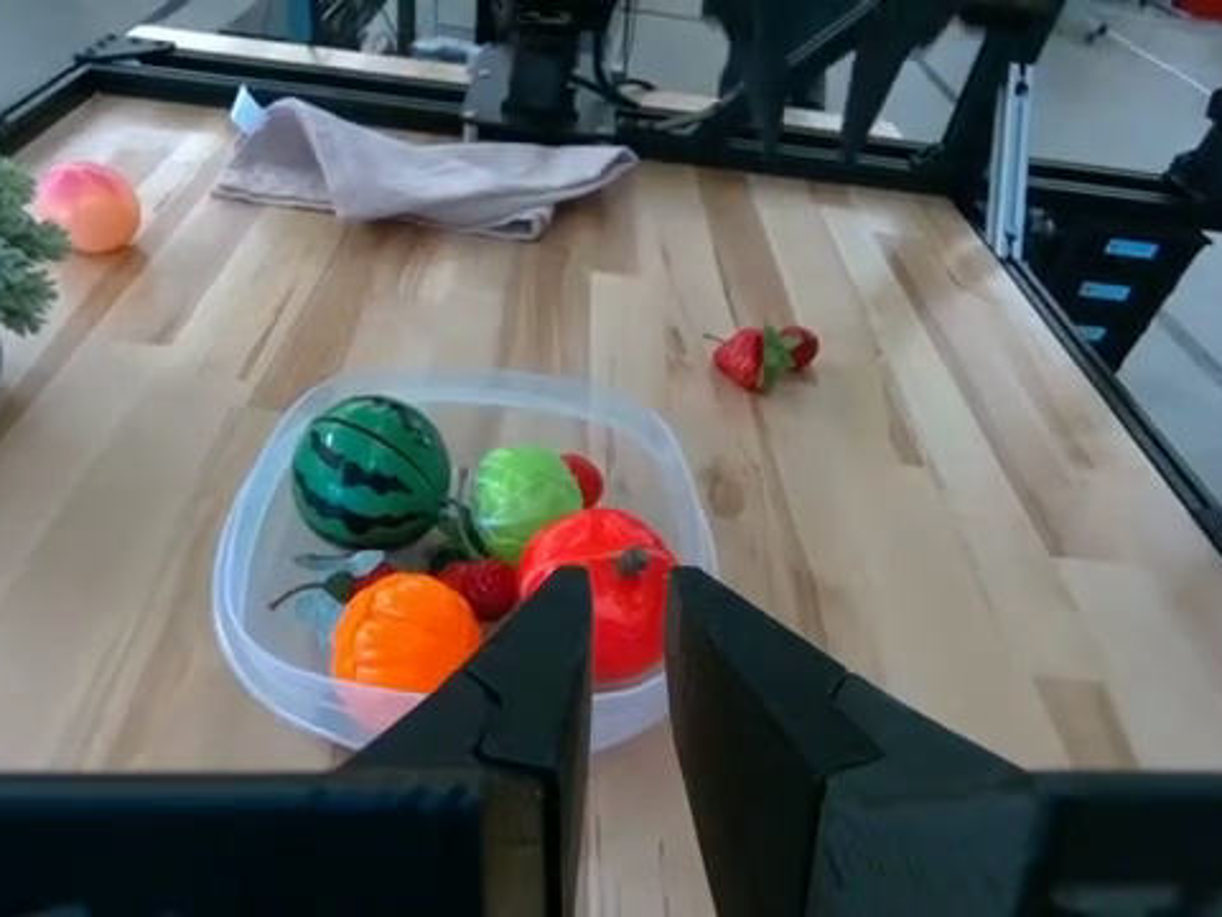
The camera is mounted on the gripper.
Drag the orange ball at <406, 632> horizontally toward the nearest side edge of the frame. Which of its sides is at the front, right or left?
Left.
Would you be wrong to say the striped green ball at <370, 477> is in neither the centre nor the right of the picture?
No.
